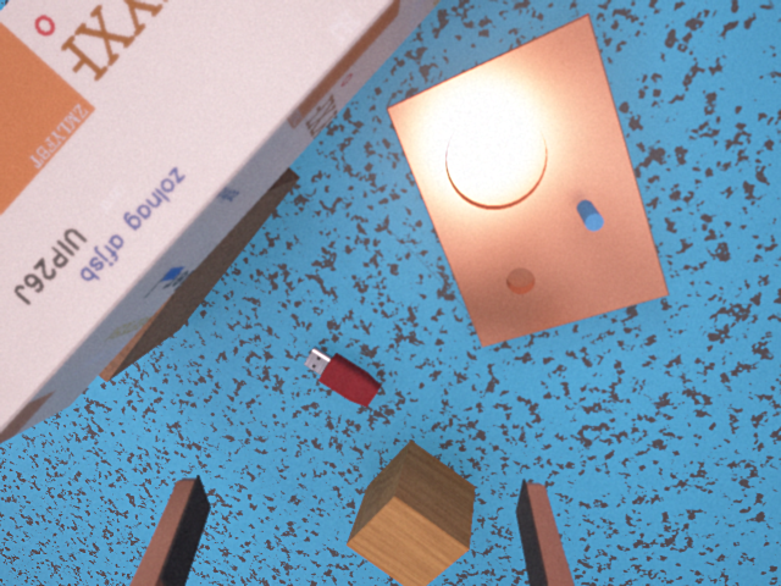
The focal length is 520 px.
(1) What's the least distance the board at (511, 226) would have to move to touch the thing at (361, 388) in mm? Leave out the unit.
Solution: 38
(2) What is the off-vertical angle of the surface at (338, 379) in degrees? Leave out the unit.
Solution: 90
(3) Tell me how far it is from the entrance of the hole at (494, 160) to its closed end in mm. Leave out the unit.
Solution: 6
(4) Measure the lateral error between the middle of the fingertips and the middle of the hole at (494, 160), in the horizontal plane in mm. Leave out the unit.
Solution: 83
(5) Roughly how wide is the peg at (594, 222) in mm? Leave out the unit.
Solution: 4
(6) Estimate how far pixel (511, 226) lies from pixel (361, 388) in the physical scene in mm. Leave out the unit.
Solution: 72
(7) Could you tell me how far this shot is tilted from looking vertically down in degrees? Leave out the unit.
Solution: 24
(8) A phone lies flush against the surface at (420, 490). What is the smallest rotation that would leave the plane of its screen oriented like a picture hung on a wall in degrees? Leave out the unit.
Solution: 0
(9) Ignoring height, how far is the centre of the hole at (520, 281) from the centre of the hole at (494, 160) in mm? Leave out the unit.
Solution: 33
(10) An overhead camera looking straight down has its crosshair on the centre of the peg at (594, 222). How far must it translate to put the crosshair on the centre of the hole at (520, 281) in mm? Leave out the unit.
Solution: 25
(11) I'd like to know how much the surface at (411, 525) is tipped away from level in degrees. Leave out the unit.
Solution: 0
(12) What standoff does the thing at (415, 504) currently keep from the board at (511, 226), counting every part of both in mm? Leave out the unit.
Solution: 47
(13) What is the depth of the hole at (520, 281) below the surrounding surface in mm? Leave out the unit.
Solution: 6
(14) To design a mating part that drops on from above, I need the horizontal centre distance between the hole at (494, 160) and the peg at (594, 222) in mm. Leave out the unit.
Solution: 26
